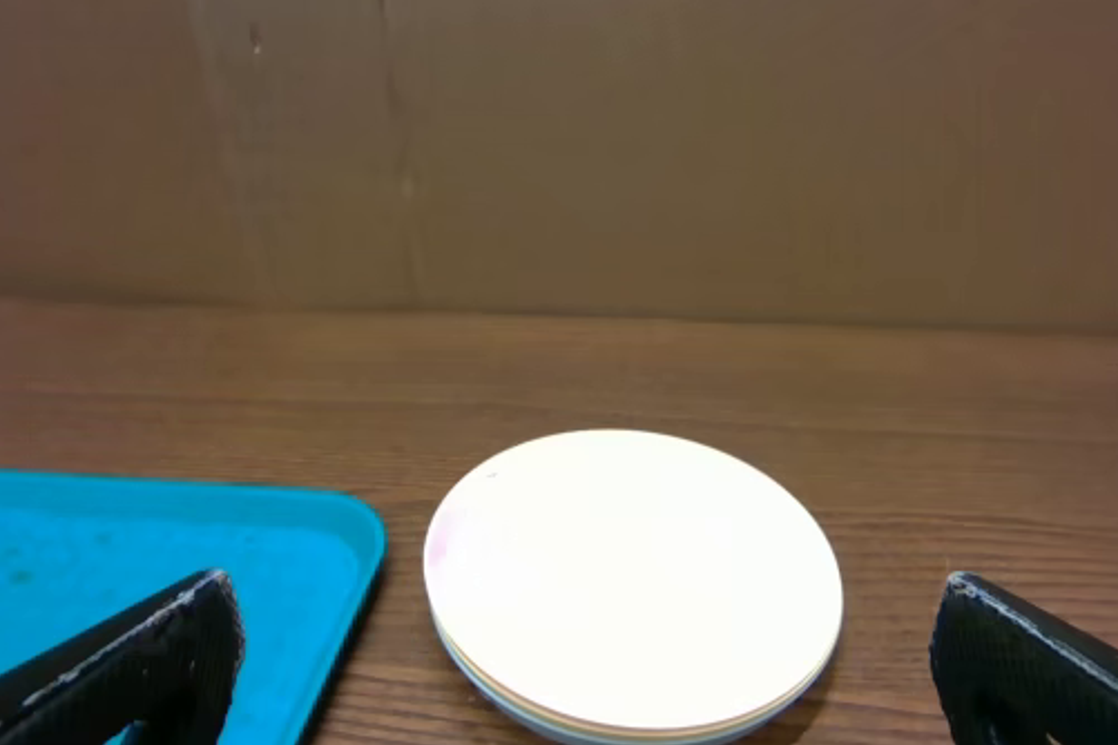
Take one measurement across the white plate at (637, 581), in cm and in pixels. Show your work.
Physical span: about 17.8 cm
Edges: (427, 581), (840, 581)
Span in pixels = 840 - 427 = 413 px
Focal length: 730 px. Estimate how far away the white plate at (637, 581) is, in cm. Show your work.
Distance = focal length * physical span / span in pixels = 730 * 17.8 / 413 = 31.5 cm
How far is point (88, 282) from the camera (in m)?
0.658
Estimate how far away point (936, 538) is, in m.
0.375
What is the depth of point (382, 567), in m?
0.355
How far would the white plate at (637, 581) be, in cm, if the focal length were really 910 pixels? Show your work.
Distance = focal length * physical span / span in pixels = 910 * 17.8 / 413 = 39.2 cm
